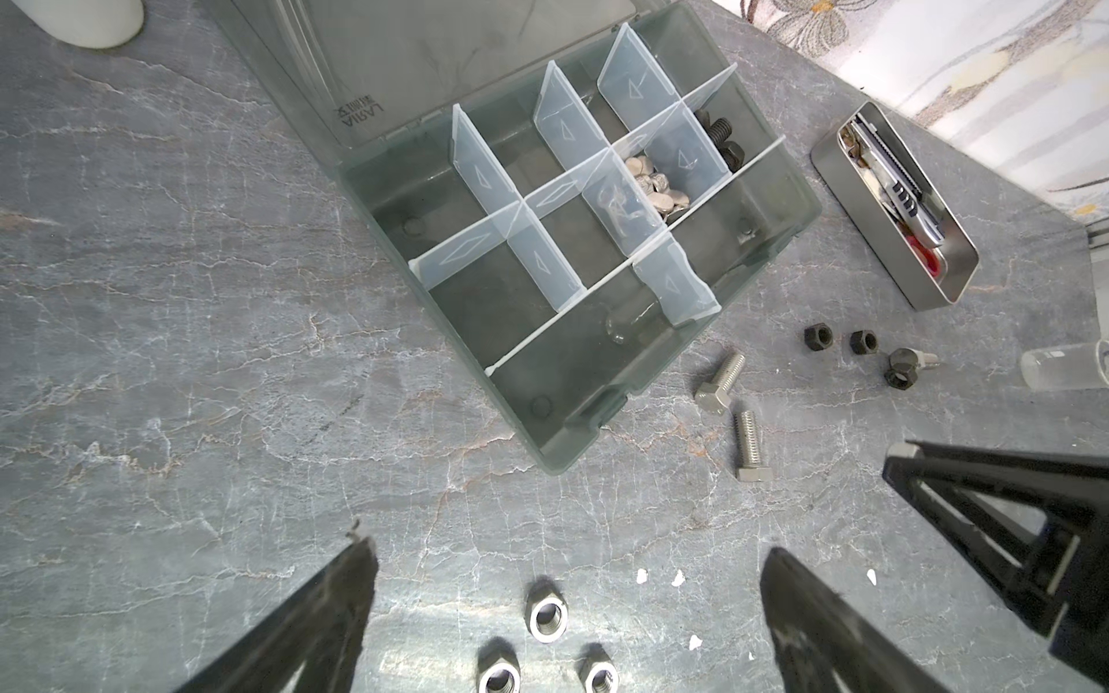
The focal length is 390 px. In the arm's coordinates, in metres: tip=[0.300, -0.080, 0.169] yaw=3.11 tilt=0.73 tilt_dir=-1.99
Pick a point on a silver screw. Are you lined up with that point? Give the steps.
Silver screw: pixel (714, 400)
Spot straight below the gripper: (478, 479)
Offset right in the image: about 0.166 m
Offset up in the image: about 0.048 m
Image right, in the arm's axes = (cos(yaw), sin(yaw)) = (cos(3.11), sin(3.11)) = (-1.000, 0.032)
Image up, in the arm's axes = (-sin(yaw), cos(yaw)) = (-0.032, -1.000)
Move = offset right * image right + offset up * image up = 0.166 * (-1.000, 0.032) + 0.048 * (-0.032, -1.000) = (-0.168, -0.043) m
New position = tip + move = (0.300, -0.080) + (-0.168, -0.043) = (0.132, -0.123) m
Distance to move = sqrt((-0.168)^2 + (-0.043)^2) = 0.173 m
Lined up (within 0.02 m)? 0.173 >= 0.02, so no
